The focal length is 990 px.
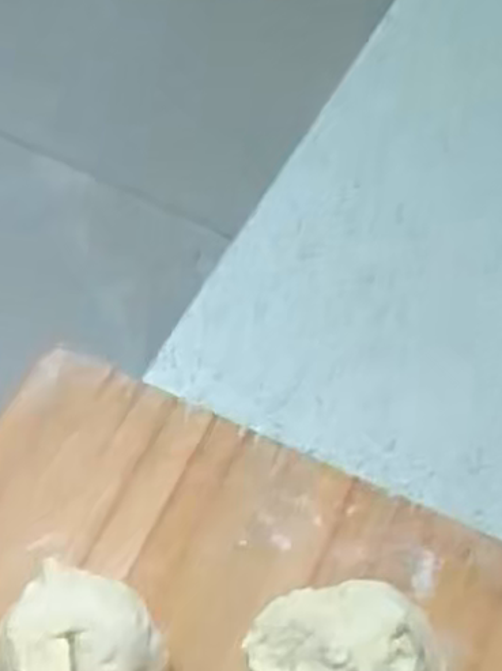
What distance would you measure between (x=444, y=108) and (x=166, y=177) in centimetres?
103.3

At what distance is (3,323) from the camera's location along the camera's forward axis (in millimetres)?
1715

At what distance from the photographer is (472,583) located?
0.441 metres

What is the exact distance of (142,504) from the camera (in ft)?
1.477

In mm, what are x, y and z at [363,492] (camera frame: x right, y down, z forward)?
(51, 72, 463)

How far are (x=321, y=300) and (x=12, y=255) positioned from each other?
1.212 metres

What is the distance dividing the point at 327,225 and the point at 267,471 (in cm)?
14.0

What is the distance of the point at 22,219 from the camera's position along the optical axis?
160.5 centimetres

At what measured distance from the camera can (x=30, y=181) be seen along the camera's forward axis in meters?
1.563

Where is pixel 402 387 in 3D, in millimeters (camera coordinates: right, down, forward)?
(75, 27, 513)

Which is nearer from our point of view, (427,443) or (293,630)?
(293,630)

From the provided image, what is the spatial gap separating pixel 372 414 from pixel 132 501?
0.132 metres

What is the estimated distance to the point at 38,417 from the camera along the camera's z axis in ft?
1.542

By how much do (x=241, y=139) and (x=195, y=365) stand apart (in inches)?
50.09

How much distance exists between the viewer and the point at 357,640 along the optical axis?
0.378 metres

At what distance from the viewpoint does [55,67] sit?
4.962 feet

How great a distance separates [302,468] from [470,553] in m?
0.082

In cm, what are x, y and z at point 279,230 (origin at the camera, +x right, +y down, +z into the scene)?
(1.4, -5.4, 53.6)

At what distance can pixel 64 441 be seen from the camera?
0.466m
